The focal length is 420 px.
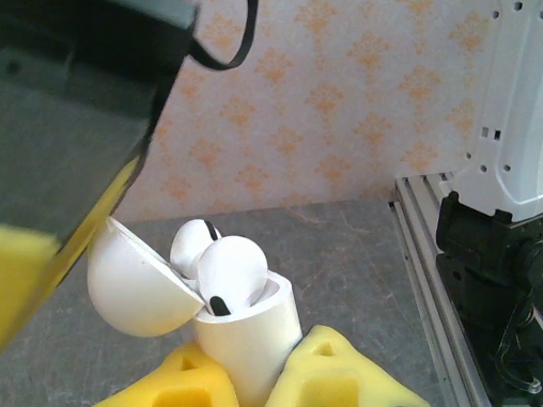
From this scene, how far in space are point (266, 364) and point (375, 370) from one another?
20 mm

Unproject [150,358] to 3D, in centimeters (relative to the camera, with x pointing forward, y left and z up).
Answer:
(47.2, 13.9, -17.7)

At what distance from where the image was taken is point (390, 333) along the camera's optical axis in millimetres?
451

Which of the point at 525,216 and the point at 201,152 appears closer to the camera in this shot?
the point at 525,216

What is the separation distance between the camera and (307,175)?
2.409ft

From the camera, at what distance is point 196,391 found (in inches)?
2.75

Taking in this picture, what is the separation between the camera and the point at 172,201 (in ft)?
2.568

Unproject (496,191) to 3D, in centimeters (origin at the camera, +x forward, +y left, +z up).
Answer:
(35.0, -18.3, 1.0)

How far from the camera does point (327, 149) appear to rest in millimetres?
707

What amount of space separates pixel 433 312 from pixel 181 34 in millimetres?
451

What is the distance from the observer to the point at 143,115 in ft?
0.312

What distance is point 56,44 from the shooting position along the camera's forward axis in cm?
9.4

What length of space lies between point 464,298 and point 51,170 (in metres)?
0.447

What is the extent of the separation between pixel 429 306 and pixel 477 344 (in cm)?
7.0

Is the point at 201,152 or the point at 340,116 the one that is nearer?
the point at 340,116

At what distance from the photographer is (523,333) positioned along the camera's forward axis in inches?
16.31

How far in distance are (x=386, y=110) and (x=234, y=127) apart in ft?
0.801

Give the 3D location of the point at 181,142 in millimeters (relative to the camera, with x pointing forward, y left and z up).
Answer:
(721, 157, 105)

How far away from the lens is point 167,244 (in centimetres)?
67.1

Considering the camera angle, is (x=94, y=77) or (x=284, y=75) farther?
(x=284, y=75)

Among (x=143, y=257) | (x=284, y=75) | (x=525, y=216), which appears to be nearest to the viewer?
(x=143, y=257)

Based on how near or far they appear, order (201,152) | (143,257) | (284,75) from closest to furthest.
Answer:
(143,257) → (284,75) → (201,152)

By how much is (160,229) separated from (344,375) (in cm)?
67.6
